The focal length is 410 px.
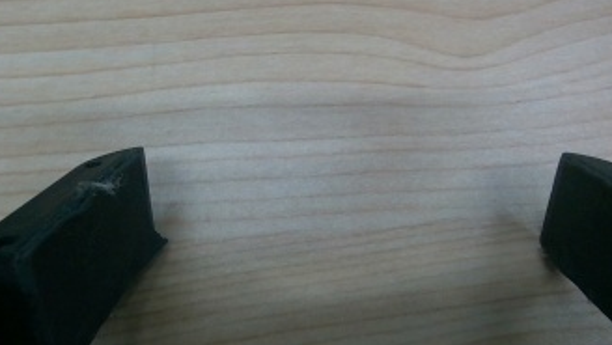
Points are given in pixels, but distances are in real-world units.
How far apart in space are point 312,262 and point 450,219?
0.115ft

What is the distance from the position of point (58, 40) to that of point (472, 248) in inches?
5.11

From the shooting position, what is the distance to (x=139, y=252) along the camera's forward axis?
3.20 inches

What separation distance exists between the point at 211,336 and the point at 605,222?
8.0cm

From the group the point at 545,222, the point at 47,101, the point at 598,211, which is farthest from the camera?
the point at 47,101

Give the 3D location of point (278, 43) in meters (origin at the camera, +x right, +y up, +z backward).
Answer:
(-0.008, 0.038, -0.119)

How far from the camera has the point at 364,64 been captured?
0.116 metres

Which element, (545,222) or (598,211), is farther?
(545,222)

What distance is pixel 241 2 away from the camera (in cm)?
12.5

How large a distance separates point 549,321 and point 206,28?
4.65 inches

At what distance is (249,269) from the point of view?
0.095 meters

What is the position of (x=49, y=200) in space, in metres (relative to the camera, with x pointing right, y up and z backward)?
(-0.042, -0.005, -0.067)

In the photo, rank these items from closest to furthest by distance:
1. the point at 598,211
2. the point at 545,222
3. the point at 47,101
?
1. the point at 598,211
2. the point at 545,222
3. the point at 47,101

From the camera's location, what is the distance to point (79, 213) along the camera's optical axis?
6.5 centimetres

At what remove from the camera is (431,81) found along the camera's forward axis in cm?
11.4

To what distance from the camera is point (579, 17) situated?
0.403 feet

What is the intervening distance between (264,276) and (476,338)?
0.049m

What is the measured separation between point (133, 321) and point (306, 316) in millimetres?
38

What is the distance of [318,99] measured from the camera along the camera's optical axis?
4.40 inches

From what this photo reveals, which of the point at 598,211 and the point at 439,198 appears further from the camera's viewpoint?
the point at 439,198

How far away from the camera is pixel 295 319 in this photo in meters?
0.091

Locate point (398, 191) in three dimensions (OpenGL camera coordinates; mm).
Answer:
(23, -5, -102)
